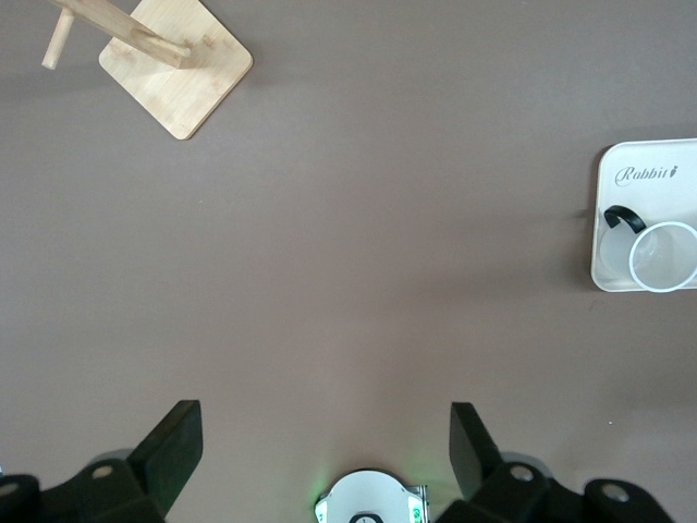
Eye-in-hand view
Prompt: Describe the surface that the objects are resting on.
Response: A plain, smooth greyish surface

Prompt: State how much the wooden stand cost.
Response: The photo doesn't show what the wooden stand cost, so I can't tell.

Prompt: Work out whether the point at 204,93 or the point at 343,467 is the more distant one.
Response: the point at 343,467

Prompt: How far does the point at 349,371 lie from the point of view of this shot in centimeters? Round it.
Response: about 69 centimeters

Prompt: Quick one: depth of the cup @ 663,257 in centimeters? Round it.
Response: about 60 centimeters

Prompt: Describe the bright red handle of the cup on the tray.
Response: The cup's handle is black, not bright red.

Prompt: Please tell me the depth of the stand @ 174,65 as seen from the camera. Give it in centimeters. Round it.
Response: about 57 centimeters

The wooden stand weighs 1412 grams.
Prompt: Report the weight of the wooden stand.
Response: 1412 grams

